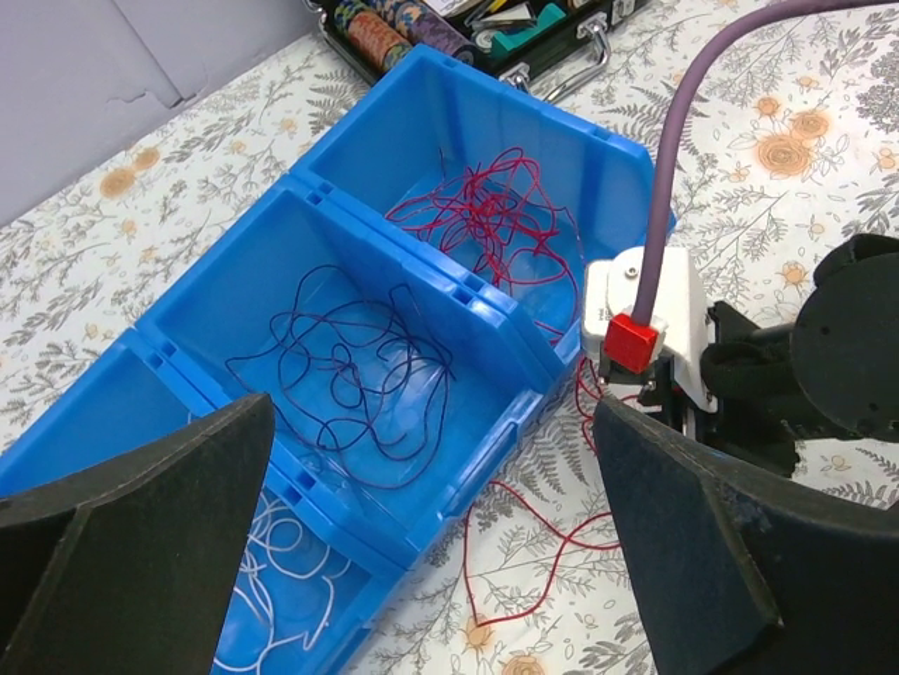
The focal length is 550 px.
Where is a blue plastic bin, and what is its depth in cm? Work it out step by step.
Location: (214, 317)
Opposite edges: (224, 237), (484, 484)
Span in pixels = √((484 - 224)² + (484 - 237)²) = 359 px
True span ≈ 24.7 cm
Depth = focal length · true span / span in pixels = 550 · 24.7 / 359 = 37.8 cm
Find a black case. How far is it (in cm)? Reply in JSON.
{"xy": [585, 27], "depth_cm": 52.1}
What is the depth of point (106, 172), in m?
0.595
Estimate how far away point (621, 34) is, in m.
0.554
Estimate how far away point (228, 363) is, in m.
0.433
